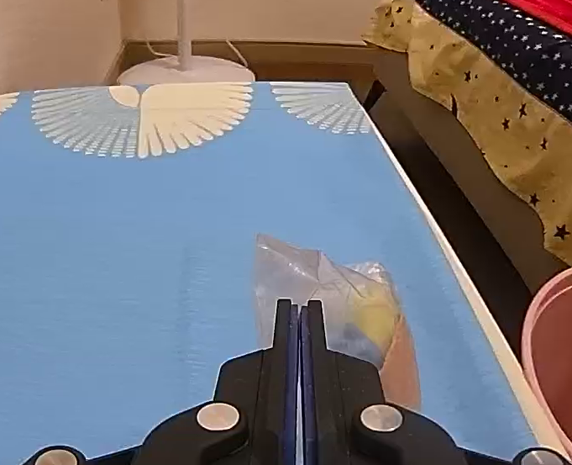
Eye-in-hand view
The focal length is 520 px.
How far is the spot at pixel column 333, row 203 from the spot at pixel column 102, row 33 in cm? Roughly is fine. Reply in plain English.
Best guess: 105 centimetres.
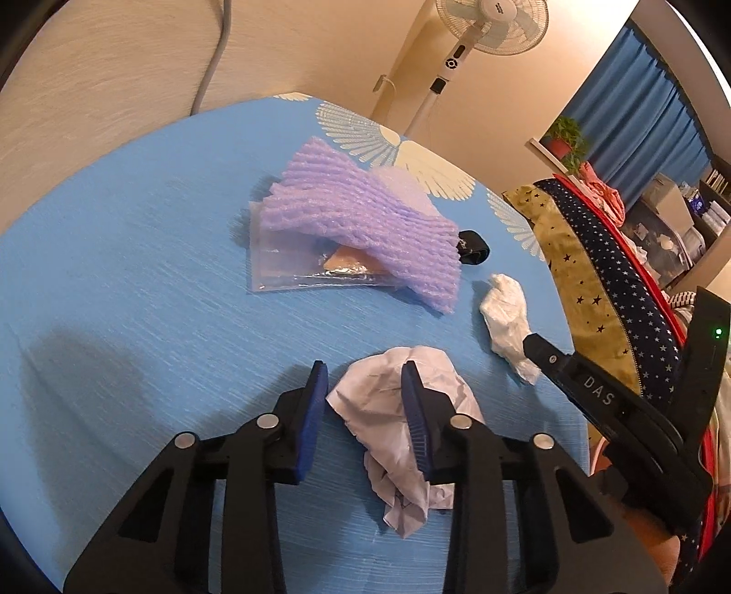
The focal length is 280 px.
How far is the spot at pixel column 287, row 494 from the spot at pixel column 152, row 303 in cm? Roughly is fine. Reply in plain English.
Best guess: 11 centimetres.
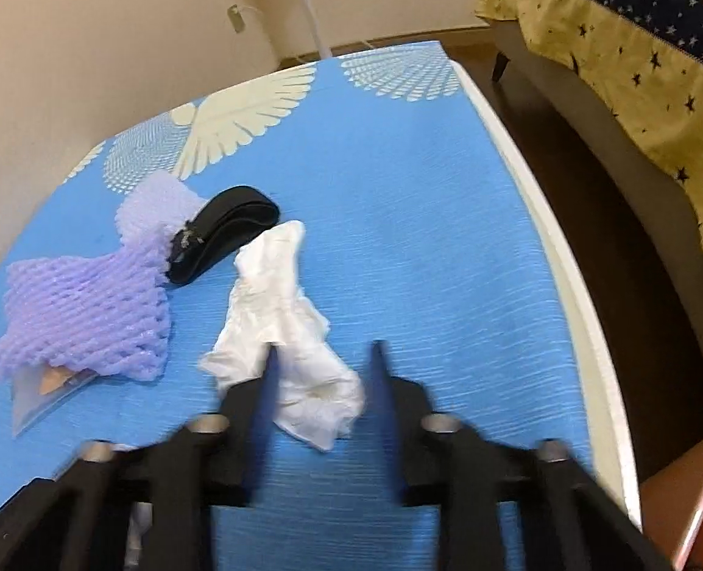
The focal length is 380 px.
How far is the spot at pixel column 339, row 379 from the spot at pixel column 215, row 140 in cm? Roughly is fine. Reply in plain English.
Best guess: 26 centimetres.
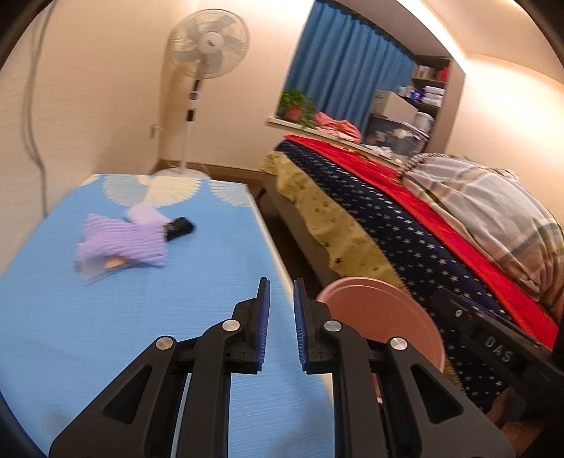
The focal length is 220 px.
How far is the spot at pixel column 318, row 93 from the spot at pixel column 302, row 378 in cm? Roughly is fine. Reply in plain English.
Best guess: 242 centimetres.
